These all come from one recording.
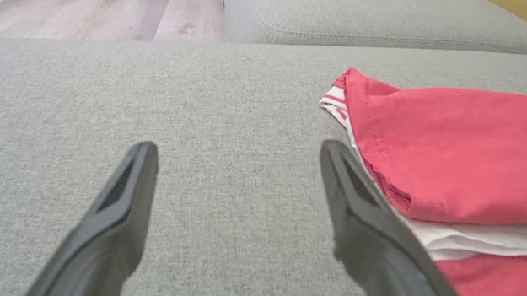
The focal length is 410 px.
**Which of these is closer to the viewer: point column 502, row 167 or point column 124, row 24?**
That's point column 502, row 167.

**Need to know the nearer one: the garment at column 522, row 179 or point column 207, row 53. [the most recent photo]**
Going with the garment at column 522, row 179.

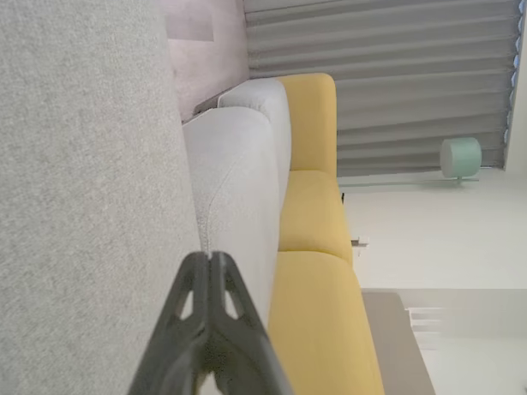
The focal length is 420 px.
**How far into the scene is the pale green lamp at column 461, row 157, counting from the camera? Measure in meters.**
It's 3.174 meters away.

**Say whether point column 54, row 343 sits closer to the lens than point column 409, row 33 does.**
yes

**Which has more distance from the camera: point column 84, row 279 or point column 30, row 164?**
It would be point column 84, row 279.

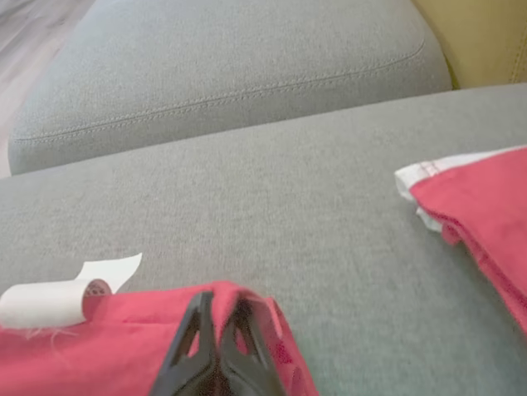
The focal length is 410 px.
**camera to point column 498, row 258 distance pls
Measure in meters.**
I'd say 0.147 meters.

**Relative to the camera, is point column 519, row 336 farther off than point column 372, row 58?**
no

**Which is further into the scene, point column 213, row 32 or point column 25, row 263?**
It would be point column 213, row 32.

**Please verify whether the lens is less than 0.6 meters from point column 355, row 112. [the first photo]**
yes

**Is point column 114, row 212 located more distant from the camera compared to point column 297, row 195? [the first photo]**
no

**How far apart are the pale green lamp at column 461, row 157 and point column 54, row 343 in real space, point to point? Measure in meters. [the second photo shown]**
Looks like 3.365 meters.

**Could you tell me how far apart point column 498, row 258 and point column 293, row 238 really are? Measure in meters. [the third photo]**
That's roughly 0.100 meters.

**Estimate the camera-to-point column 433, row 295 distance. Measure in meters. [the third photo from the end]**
The camera is 0.066 meters from point column 433, row 295.

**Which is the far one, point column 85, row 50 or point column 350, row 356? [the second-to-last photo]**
Looks like point column 350, row 356.

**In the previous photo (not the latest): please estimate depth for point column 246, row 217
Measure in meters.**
It's 0.857 meters away.

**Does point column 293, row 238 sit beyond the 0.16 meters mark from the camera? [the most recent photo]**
yes

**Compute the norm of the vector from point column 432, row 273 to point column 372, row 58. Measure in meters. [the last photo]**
About 0.331 meters apart.

